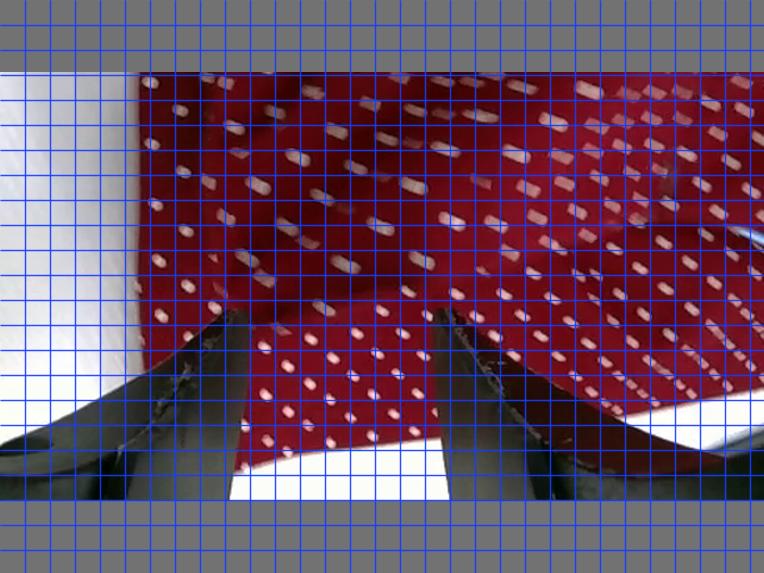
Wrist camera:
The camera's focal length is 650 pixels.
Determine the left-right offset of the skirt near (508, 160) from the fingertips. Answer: Right by 50 mm
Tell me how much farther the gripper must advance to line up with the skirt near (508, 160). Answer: About 59 mm
